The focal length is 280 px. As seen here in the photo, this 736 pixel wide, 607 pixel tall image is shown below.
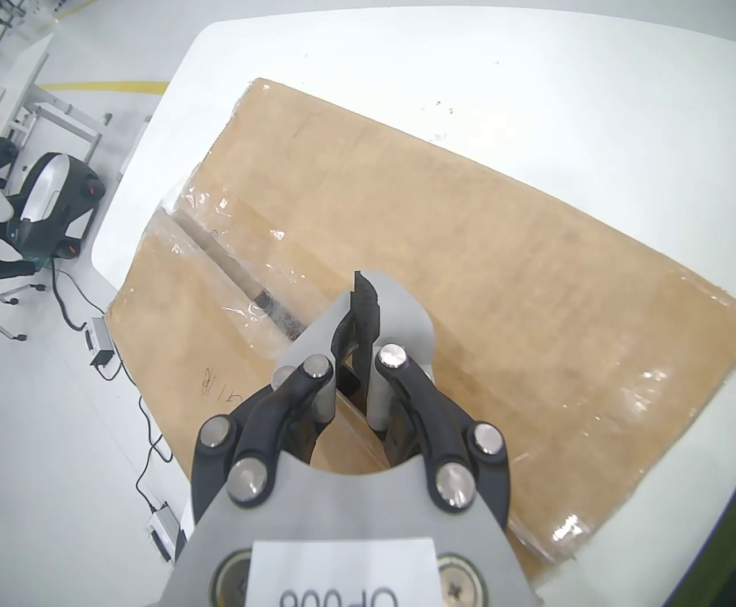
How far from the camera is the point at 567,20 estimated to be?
0.27 meters

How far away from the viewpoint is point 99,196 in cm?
178.8

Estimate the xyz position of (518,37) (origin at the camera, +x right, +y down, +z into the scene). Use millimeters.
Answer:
(191, -300, 286)

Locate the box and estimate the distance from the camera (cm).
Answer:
[460,229], 12.9 cm

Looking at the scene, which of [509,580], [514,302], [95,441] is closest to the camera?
[509,580]

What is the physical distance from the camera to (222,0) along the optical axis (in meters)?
1.70

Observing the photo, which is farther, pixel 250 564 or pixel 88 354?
pixel 88 354

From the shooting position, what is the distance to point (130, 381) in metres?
1.37

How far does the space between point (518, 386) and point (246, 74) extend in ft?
2.03

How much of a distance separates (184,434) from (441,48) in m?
0.48

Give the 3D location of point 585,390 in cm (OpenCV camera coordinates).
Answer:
(8.8, 3.5, 9.9)

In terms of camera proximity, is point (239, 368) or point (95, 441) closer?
point (239, 368)

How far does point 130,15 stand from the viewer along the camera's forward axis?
2338 millimetres

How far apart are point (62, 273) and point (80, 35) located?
3415mm

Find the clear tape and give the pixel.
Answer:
(229, 241)

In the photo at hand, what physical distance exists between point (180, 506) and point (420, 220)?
60.87 inches

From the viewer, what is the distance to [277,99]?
192 millimetres

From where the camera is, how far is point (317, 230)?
159 millimetres

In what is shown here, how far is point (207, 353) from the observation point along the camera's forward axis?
0.17 m
